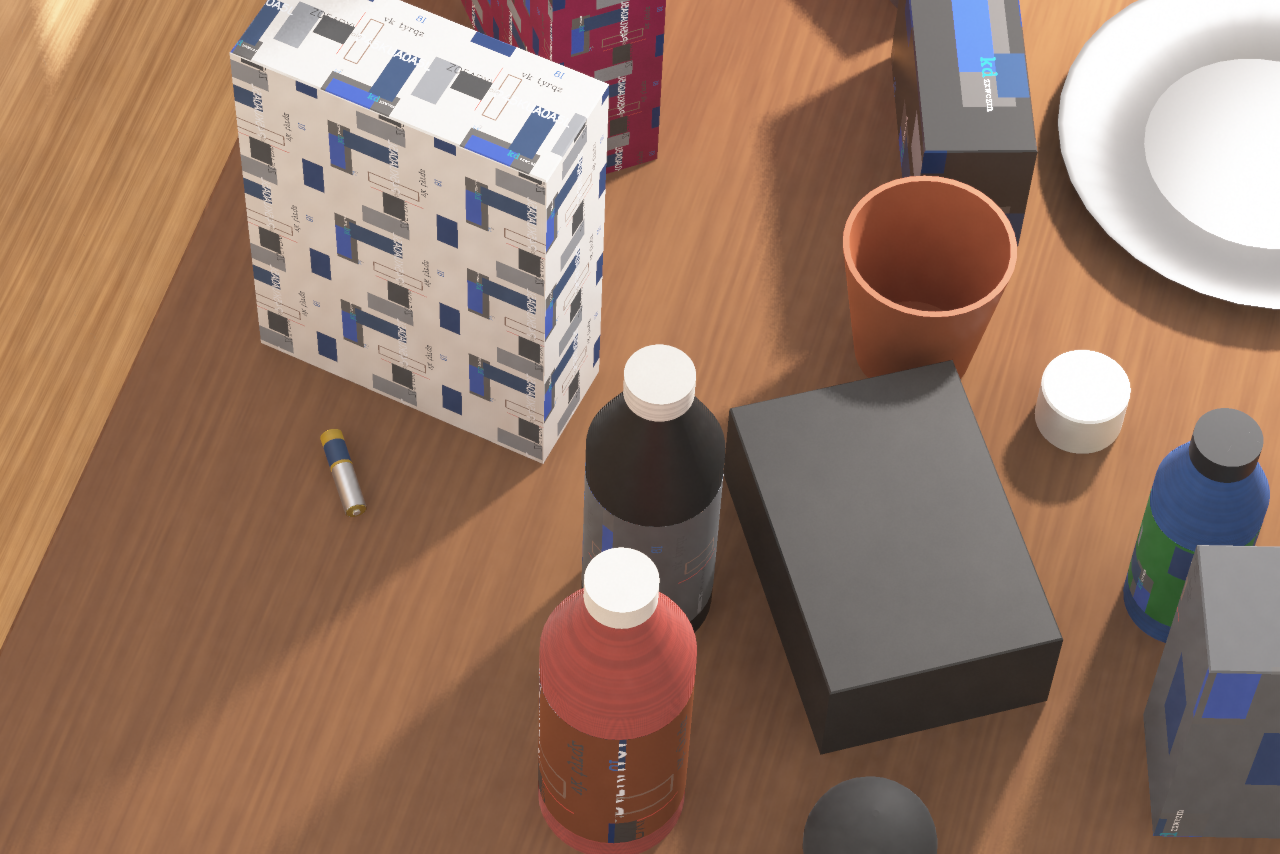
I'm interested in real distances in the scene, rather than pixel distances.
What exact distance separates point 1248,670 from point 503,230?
0.365m

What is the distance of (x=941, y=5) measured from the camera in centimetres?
169.0

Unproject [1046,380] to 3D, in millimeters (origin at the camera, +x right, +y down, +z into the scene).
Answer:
(191, -22, 1631)

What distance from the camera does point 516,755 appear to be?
5.071ft

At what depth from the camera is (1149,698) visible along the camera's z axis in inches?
61.01

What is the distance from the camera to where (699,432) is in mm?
1466

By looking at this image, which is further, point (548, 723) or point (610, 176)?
point (610, 176)

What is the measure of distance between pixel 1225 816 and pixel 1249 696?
0.109 metres

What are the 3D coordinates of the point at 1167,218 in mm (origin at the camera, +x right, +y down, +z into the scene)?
(260, -103, 1710)

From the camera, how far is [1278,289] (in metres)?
1.681

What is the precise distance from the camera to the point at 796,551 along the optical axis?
1.541 metres

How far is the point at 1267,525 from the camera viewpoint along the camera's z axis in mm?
1623

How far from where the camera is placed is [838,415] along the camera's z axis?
1.581m

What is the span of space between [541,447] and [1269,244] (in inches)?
14.95

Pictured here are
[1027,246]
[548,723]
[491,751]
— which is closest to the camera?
[548,723]

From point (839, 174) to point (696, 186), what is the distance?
0.236ft

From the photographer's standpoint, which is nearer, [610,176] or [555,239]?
[555,239]
